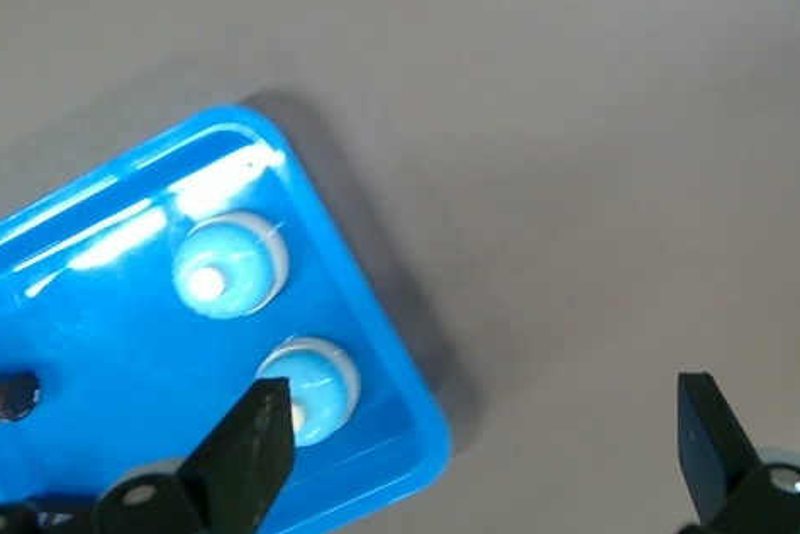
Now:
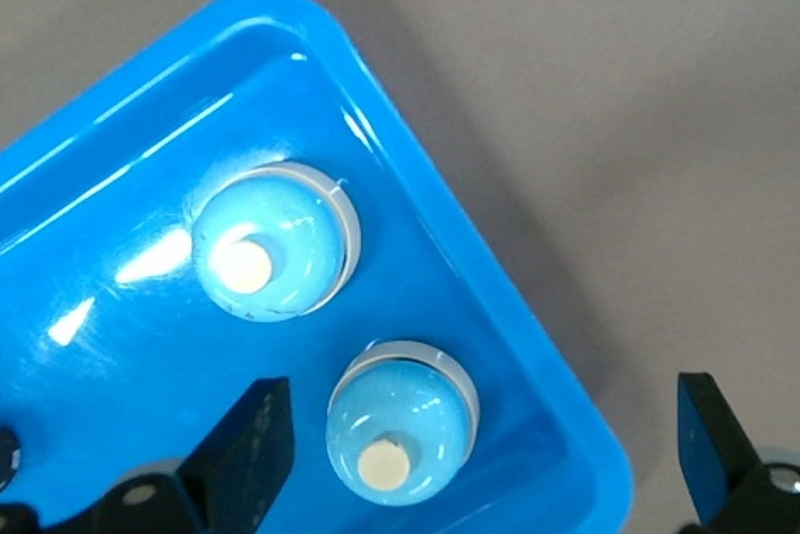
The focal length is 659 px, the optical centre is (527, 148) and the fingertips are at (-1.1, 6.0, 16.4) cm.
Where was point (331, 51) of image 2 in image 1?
[273, 148]
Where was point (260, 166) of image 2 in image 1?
[221, 215]
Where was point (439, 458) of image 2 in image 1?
[324, 417]
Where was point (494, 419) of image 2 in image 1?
[368, 398]
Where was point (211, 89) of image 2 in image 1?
[188, 163]
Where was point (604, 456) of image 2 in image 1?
[433, 431]
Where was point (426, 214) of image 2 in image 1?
[330, 261]
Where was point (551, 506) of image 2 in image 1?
[397, 459]
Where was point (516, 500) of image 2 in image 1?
[376, 454]
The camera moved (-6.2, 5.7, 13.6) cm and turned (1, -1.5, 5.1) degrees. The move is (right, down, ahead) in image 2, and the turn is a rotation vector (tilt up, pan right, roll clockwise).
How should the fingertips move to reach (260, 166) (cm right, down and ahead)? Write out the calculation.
Match in image 1: (221, 215)
Lens distortion: small
With the camera's turn undone = (221, 215) rotated by (-1, 1.5, -5.1) degrees = (249, 252)
Shift in y = 252 - 166 = 86 px
Pixels from centre = 252 - 148 = 104 px
Depth = (focal length · move down - pixels from centre · move ahead) / shift = (659 · 5.7 - 104 · 13.6) / 86 = (3756.3 - 1414.4) / 86 = 2341.9 / 86 = 27.2 cm
Right of the camera = (x - centre x) · depth / focal length = (260 - 527) · 27.2 / 659 = -11.0 cm
Down from the camera = (y - centre y) · depth / focal length = (166 - 148) · 27.2 / 659 = 0.7 cm
From the fingertips = (right, down, depth) - fingertips = (-11.0, 0.7, 27.2) - (-1.1, 6.0, 16.4) = (-9.9, -5.3, 10.8) cm
Between the fingers? no
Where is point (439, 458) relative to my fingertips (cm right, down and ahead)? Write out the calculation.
Match in image 1: (324, 417)
Lens distortion: small
With the camera's turn undone = (324, 417) rotated by (-1, 1.5, -5.1) degrees = (366, 445)
Shift in x = 366 - 439 = -73 px
Pixels from centre = 366 - 527 = -161 px
Depth = (focal length · move right - pixels from centre · move ahead) / shift = (659 · (-6.2) - (-161) · 13.6) / (-73) = (-4085.8 - (-2189.6)) / (-73) = -1896.2 / (-73) = 26.0 cm
Right of the camera = (x - centre x) · depth / focal length = (439 - 527) · 26.0 / 659 = -3.5 cm
Down from the camera = (y - centre y) · depth / focal length = (458 - 148) · 26.0 / 659 = 12.2 cm
From the fingertips = (right, down, depth) - fingertips = (-3.5, 12.2, 26.0) - (-1.1, 6.0, 16.4) = (-2.4, 6.2, 9.6) cm
Between the fingers? no
